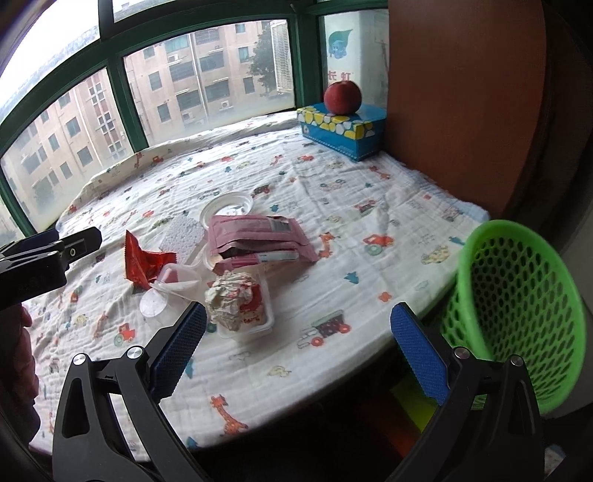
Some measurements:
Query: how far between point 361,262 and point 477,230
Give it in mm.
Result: 160 mm
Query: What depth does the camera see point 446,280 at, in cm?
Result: 23.6 cm
